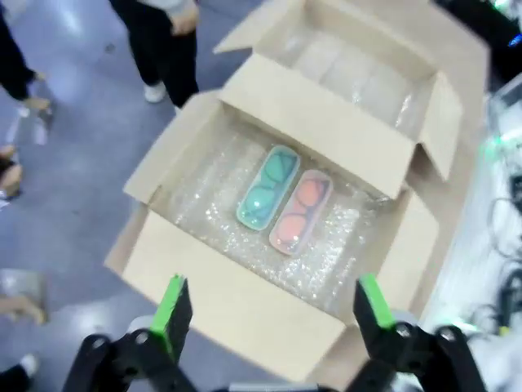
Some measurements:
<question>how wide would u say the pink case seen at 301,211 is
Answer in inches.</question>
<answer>Approximately 2.5in.</answer>
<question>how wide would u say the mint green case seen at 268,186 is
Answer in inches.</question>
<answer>Approximately 2.5in.</answer>
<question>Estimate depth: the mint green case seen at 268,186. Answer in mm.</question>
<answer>Approximately 534mm.</answer>
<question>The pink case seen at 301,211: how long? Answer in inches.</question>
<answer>Approximately 6.8in.</answer>
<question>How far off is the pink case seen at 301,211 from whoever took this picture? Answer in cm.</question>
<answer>Approximately 54.1cm.</answer>
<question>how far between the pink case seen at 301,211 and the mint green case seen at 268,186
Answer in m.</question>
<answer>Approximately 0.076m.</answer>
